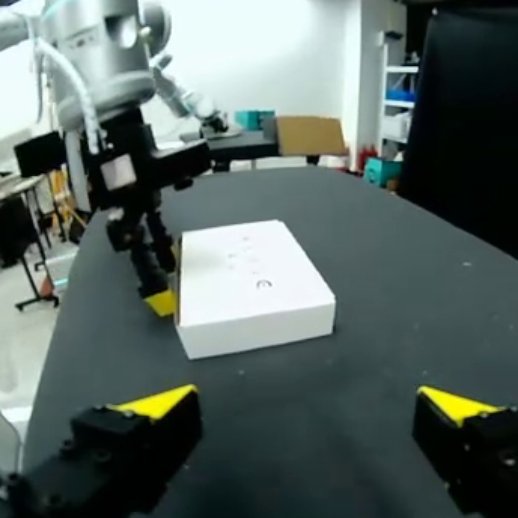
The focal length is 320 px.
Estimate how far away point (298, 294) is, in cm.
28.8
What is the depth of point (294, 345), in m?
0.295
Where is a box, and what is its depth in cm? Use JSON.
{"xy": [255, 283], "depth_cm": 30.1}
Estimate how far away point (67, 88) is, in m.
0.167
